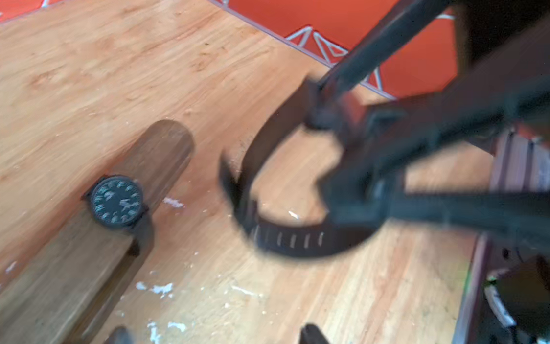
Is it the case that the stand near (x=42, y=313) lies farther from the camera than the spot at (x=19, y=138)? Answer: no
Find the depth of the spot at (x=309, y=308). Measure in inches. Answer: roughly 13.7 inches
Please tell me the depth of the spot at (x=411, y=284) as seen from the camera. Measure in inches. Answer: roughly 15.6 inches
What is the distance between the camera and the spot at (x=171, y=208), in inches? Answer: roughly 13.9 inches
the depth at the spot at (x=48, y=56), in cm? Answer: roughly 45.7 centimeters
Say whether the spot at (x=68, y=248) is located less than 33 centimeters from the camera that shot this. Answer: yes
